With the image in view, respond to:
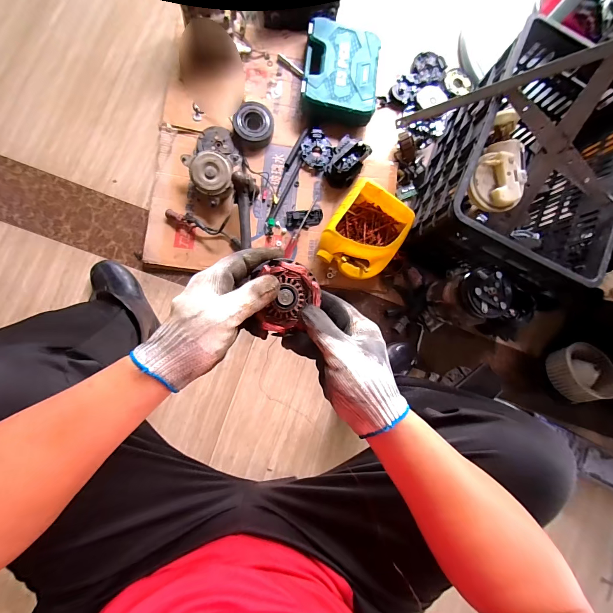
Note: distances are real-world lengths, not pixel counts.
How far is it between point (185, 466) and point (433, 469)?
305 mm

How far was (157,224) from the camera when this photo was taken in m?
0.755

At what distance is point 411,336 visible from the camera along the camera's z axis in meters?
0.828

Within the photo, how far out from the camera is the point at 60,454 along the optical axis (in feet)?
0.745

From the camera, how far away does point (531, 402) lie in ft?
2.949

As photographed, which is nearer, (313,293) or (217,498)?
(313,293)

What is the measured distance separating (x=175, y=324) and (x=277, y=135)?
75.4 cm

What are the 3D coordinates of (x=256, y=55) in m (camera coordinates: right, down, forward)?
(-0.139, -0.696, 0.842)

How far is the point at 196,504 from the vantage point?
1.215 ft

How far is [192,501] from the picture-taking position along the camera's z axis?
368 millimetres

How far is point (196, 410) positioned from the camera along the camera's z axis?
2.427 feet

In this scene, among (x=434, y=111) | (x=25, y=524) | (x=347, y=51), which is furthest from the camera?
(x=347, y=51)

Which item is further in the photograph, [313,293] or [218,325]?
[313,293]

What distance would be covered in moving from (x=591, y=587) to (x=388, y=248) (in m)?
1.191

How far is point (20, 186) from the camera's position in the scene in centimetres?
75.2

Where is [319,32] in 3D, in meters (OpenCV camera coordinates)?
(0.035, -0.725, 0.804)

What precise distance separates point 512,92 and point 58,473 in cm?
87.9

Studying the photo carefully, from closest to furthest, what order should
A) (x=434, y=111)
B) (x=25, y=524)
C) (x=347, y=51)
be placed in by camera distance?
(x=25, y=524) < (x=434, y=111) < (x=347, y=51)

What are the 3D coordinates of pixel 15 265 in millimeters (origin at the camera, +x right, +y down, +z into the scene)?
(-712, -99, 734)

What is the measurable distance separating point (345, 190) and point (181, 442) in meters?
0.772

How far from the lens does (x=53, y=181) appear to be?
76.3cm

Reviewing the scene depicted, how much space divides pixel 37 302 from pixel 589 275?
4.126ft

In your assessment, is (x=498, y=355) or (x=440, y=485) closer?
(x=440, y=485)
